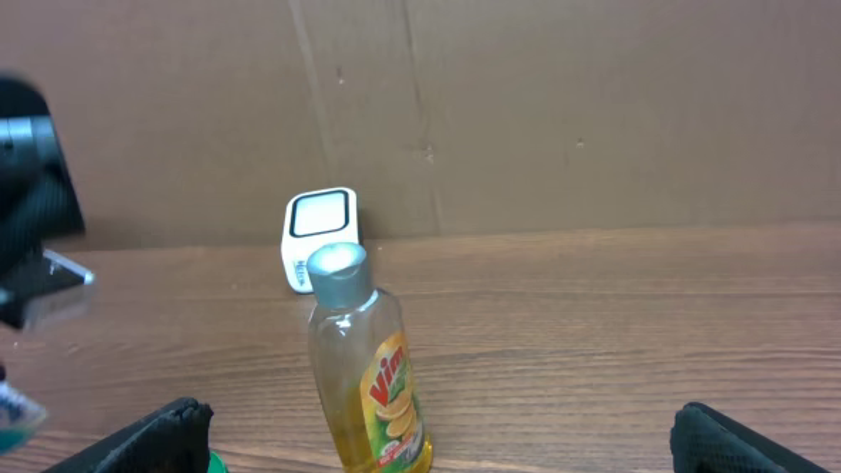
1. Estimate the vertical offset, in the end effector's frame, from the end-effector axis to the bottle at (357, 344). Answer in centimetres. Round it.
Down by 7 cm.
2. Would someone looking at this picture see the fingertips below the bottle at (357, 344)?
Yes.
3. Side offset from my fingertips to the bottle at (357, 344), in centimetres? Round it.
Left by 5 cm.
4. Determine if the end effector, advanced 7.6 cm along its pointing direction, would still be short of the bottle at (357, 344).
Yes.
